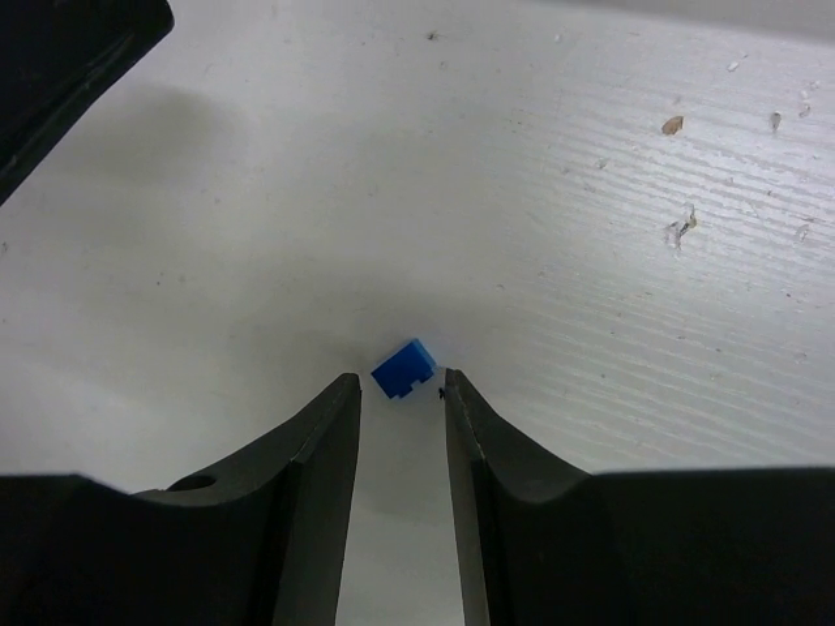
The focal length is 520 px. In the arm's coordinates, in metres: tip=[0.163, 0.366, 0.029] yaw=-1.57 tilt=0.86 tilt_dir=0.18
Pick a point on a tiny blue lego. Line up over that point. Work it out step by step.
Tiny blue lego: pixel (410, 365)
Going straight down, the gripper lands at: (406, 380)
Error right in the image ~ 0.001 m
Error up in the image ~ 0.005 m
Image right, in the arm's axes = (cos(yaw), sin(yaw)) = (cos(-1.57), sin(-1.57)) = (0.001, -1.000)
Image up, in the arm's axes = (-sin(yaw), cos(yaw)) = (1.000, 0.001)
Move = error right * image right + error up * image up = 0.001 * (0.001, -1.000) + 0.005 * (1.000, 0.001) = (0.005, -0.001) m
New position = tip + move = (0.163, 0.366) + (0.005, -0.001) = (0.168, 0.365) m
Distance to move = sqrt(0.005**2 + (-0.001)**2) = 0.005 m
Lined up before moving (within 0.02 m)? 0.005 < 0.02, so yes
